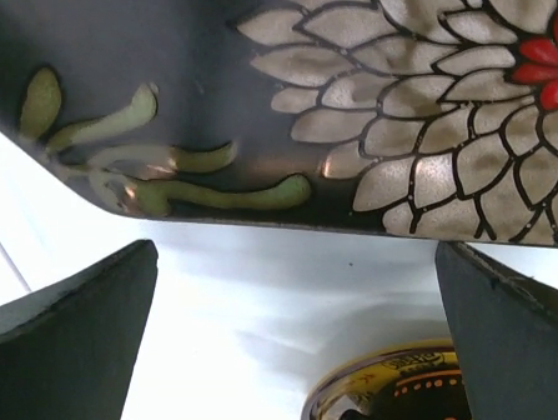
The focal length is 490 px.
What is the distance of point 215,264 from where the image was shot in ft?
0.600

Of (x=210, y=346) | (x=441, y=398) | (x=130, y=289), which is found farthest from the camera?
(x=210, y=346)

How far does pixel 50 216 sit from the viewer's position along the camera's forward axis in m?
0.192

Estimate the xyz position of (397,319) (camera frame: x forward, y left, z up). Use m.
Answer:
(0.175, -0.042, -0.039)

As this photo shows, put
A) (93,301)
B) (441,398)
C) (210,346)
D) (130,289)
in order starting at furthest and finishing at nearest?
(210,346) → (441,398) → (130,289) → (93,301)

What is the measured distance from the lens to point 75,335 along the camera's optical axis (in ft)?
0.328

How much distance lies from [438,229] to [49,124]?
0.114 m

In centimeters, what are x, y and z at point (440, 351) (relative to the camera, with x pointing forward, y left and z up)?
(16.7, -5.5, -4.8)

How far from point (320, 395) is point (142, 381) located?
0.099m

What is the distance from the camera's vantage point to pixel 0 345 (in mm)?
77

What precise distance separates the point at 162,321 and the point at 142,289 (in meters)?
0.079

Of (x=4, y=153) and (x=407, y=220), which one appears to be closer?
(x=407, y=220)

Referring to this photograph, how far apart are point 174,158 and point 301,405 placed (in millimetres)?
139

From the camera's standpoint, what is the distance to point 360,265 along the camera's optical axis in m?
0.165

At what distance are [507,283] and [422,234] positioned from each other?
3.2cm

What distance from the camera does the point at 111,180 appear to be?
0.152 meters

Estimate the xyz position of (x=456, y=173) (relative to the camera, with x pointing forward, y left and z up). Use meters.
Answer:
(0.122, -0.045, 0.010)

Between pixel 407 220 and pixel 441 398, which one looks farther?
pixel 441 398

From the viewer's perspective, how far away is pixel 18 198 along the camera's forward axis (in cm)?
19.0

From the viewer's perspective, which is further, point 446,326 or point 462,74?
point 446,326

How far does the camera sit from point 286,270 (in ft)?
0.574

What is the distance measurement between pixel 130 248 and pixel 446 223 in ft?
0.281

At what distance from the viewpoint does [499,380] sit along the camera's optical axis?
103 millimetres
